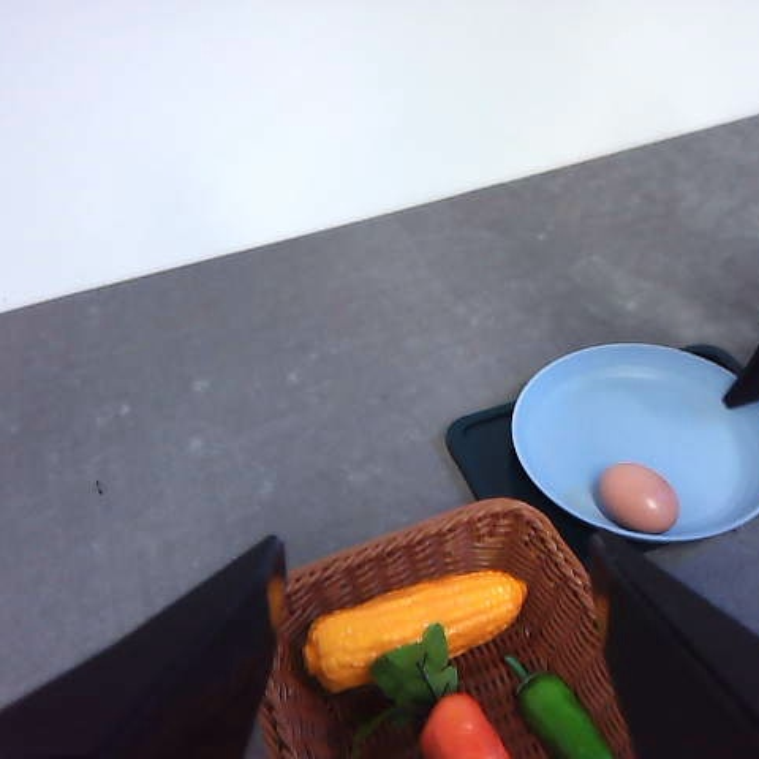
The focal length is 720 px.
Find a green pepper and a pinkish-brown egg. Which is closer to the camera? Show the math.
Green pepper: at (557, 718), depth: about 39.0 cm
Pinkish-brown egg: at (638, 497), depth: about 51.0 cm
Compare the depths: 39.0 < 51.0
Closer: green pepper
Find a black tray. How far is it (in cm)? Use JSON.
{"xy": [479, 438], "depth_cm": 59.9}
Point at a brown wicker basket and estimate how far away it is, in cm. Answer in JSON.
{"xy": [557, 633], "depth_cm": 44.2}
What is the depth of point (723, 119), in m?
1.04
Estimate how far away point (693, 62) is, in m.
0.95
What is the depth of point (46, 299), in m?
0.76
